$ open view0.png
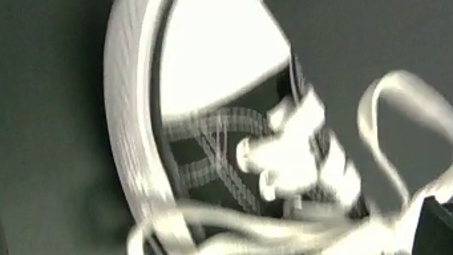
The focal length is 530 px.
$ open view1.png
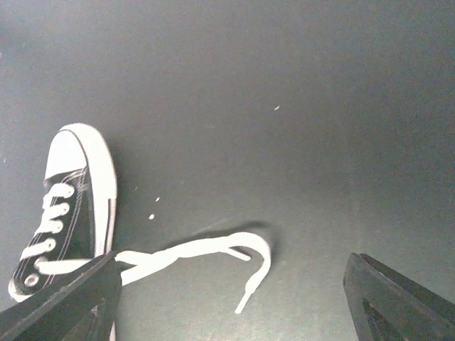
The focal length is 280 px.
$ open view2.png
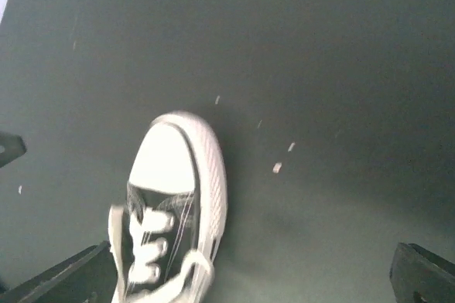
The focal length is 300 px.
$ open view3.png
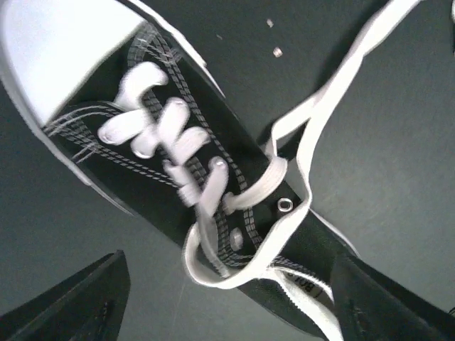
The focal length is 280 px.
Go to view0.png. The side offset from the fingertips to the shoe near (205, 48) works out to 0.2 cm to the left.
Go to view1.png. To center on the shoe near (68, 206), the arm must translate left.
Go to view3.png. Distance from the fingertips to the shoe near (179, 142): 6.1 cm.
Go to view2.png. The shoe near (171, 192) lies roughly 11.7 cm from the fingertips.
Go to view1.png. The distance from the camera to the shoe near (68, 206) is 25.8 cm.
